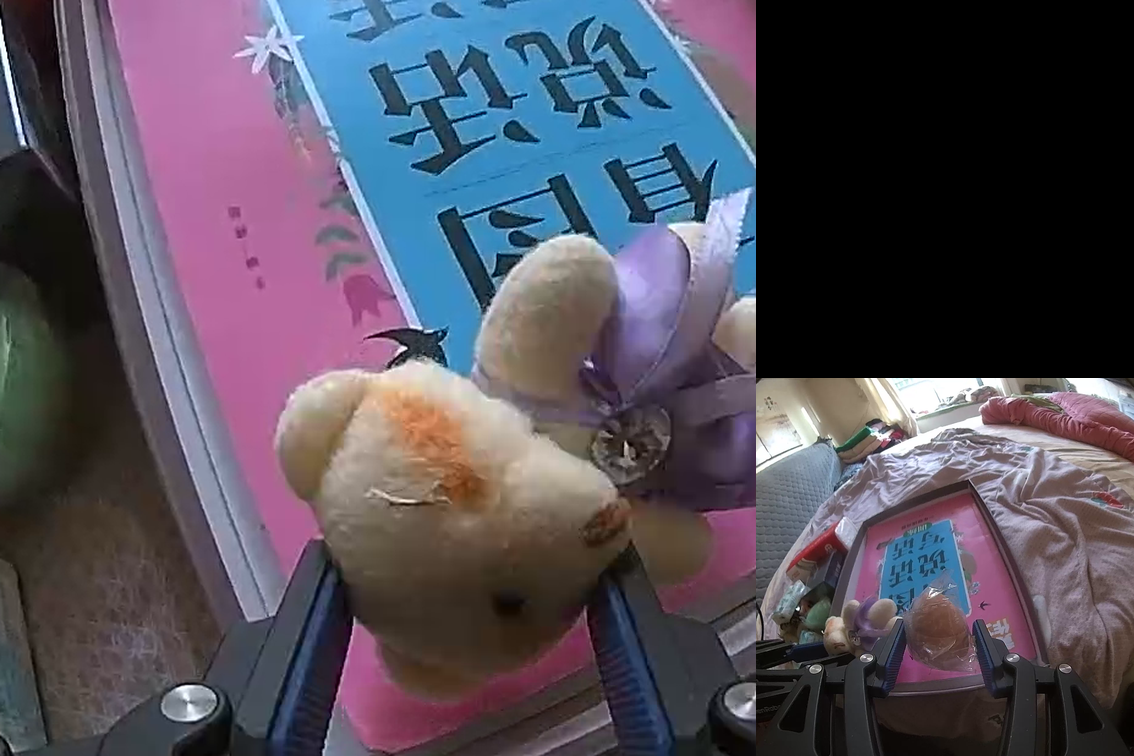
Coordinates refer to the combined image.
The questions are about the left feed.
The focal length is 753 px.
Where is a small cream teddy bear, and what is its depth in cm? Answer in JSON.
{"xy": [469, 491], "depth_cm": 10.5}
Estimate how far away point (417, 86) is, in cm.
19.9
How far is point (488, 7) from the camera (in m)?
0.213
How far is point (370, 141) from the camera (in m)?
0.190
